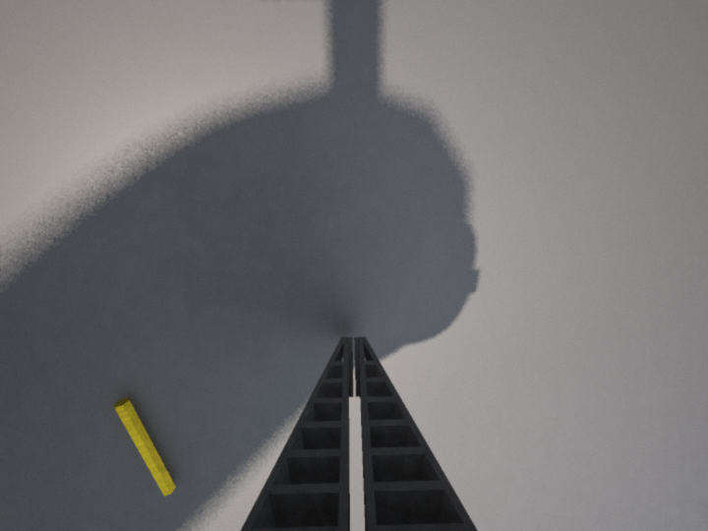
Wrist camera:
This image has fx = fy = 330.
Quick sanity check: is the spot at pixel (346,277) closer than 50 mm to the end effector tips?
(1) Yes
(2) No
1
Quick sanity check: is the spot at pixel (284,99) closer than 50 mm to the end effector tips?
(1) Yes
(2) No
2
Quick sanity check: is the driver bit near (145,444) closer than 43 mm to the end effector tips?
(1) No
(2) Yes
1
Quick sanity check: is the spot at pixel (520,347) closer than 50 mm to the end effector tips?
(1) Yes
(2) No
2
